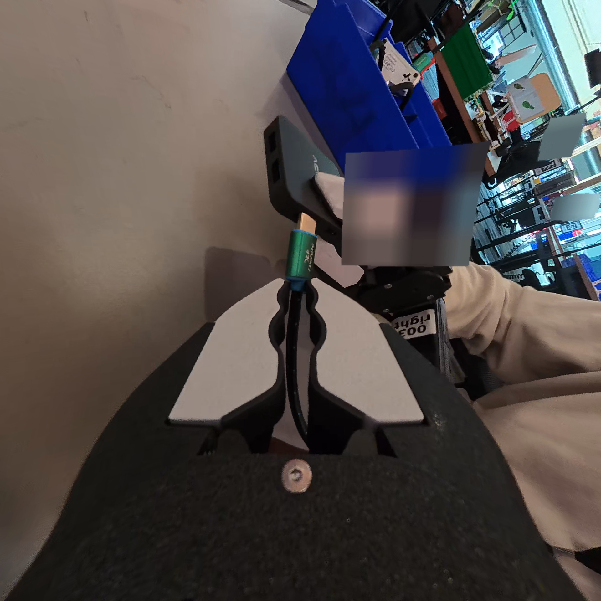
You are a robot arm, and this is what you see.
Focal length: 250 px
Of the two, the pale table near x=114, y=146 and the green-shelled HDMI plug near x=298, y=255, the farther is the pale table.
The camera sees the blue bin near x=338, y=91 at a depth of 325 mm.
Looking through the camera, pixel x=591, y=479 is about 272 mm away.
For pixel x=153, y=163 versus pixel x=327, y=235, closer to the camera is pixel x=327, y=235.
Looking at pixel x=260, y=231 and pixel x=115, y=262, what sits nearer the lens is pixel x=115, y=262.
